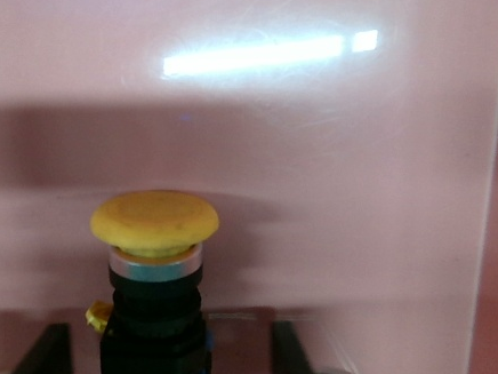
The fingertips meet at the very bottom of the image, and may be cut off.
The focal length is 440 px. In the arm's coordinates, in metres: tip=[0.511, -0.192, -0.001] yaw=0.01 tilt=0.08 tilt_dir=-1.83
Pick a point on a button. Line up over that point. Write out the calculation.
Button: at (155, 307)
Going straight down, the gripper lands at: (172, 356)
Offset right in the picture ≈ -0.004 m
Offset up in the picture ≈ 0.028 m
Picture right, in the arm's axes = (cos(yaw), sin(yaw)) = (cos(0.01), sin(0.01)) = (1.000, 0.010)
Picture up, in the arm's axes = (-sin(yaw), cos(yaw)) = (-0.010, 1.000)
Move = offset right × picture right + offset up × picture up = -0.004 × (1.000, 0.010) + 0.028 × (-0.010, 1.000) = (-0.004, 0.028) m
Target = tip + move = (0.511, -0.192) + (-0.004, 0.028) = (0.507, -0.164) m
Length of the move = √((-0.004)² + 0.028²) = 0.028 m
Lined up already (within 0.02 m)? 0.028 ≥ 0.02, so no
